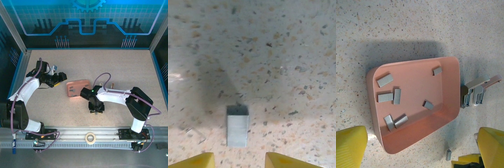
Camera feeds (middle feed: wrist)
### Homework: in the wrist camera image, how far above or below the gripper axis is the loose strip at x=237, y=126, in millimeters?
9 mm up

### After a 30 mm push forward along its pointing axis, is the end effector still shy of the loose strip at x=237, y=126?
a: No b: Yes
a: No

